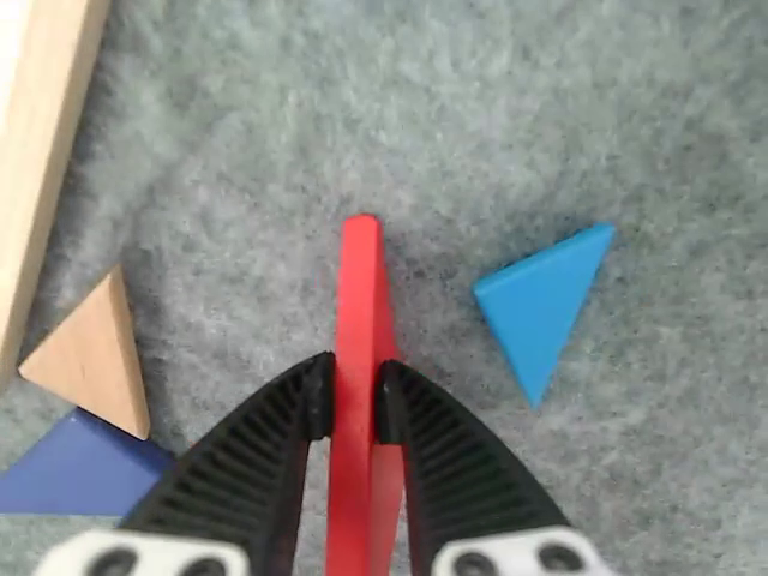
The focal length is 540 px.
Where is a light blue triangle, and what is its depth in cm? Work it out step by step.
Location: (539, 306)
Edge pixels: (483, 277), (576, 317)
Span in pixels = sqrt((576 - 483)^2 + (317 - 277)^2) = 101 px
True span ≈ 2.4 cm
Depth = focal length * true span / span in pixels = 540 * 2.4 / 101 = 12.8 cm
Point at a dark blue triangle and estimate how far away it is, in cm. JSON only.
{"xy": [79, 468], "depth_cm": 14.0}
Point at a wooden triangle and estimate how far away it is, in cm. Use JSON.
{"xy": [94, 354], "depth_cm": 12.7}
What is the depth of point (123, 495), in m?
0.144
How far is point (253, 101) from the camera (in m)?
0.116
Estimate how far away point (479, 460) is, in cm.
9.4
